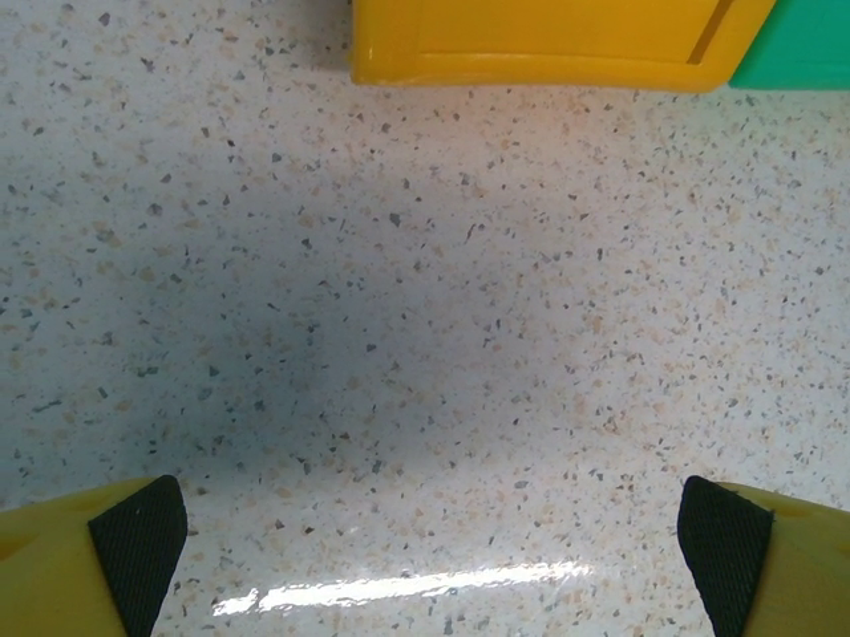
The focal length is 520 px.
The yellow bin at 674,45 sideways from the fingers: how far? Maybe 0.069 metres to the right.
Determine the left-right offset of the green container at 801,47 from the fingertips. Should be 0.112 metres to the right.
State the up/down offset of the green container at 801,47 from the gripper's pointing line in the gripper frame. Should be 0.075 metres up.
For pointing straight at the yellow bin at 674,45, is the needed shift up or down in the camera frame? Looks like up.
